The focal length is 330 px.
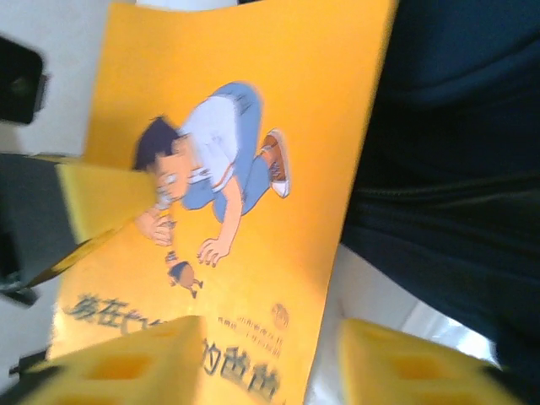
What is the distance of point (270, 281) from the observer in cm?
12.3

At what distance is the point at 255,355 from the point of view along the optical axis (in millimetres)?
129

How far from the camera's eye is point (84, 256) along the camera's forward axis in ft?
0.54

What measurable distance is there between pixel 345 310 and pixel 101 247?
134 mm

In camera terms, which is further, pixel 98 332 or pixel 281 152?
pixel 98 332

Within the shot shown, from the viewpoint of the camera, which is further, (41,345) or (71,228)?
(41,345)

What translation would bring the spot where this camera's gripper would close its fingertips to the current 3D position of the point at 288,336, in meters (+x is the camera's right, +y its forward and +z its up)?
(0.006, 0.027, -0.012)

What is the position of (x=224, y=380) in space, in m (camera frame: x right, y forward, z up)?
(-0.019, 0.140, -0.074)

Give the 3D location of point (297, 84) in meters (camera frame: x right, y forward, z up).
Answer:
(0.009, 0.112, 0.040)

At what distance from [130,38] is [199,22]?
0.121ft

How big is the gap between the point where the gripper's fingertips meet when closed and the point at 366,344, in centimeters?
2.9

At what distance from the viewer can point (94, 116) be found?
0.16 m

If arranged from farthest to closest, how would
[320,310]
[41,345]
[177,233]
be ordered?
[41,345]
[177,233]
[320,310]

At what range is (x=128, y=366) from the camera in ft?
0.24

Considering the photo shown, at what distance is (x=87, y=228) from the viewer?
0.456 ft

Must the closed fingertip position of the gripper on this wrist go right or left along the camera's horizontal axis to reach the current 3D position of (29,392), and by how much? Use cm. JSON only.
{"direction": "left", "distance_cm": 4.2}

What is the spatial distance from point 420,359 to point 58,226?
5.61 inches

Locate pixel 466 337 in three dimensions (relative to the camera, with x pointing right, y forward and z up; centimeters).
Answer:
(8.2, 13.7, -5.5)

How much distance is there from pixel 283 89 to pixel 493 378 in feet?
0.32

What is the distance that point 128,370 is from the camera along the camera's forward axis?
0.239 ft

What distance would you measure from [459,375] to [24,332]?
785 mm

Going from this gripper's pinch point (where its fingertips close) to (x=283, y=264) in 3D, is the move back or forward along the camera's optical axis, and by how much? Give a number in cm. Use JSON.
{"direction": "forward", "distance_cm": 2.7}

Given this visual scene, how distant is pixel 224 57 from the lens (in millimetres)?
133

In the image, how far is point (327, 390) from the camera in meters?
0.20

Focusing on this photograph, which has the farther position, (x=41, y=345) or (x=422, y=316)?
(x=41, y=345)

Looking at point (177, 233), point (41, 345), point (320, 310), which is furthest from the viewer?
point (41, 345)

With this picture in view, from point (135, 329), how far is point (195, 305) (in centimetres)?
3.9
